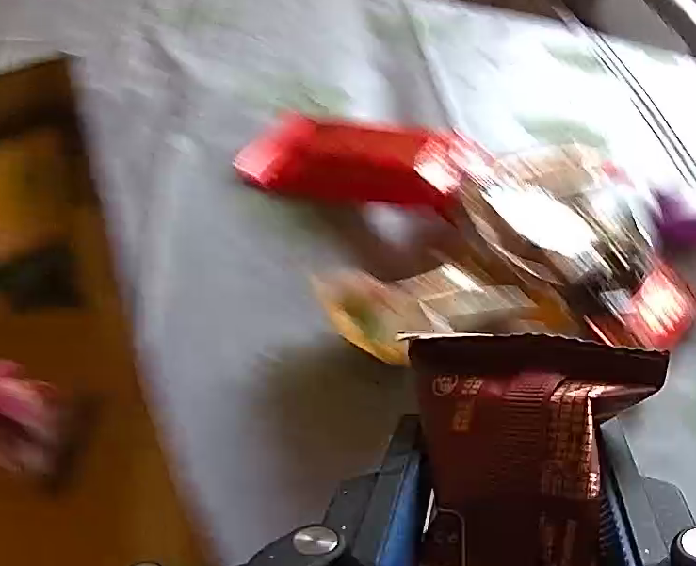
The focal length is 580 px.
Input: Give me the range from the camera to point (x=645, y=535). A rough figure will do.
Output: 7 cm
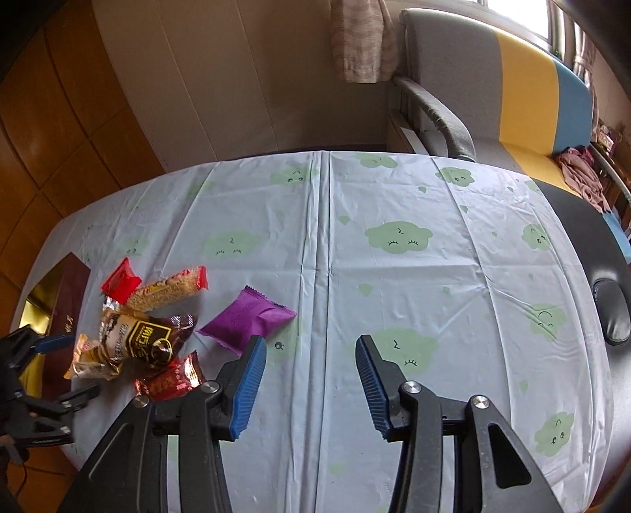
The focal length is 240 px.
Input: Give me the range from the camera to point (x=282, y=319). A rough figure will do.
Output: 19 cm
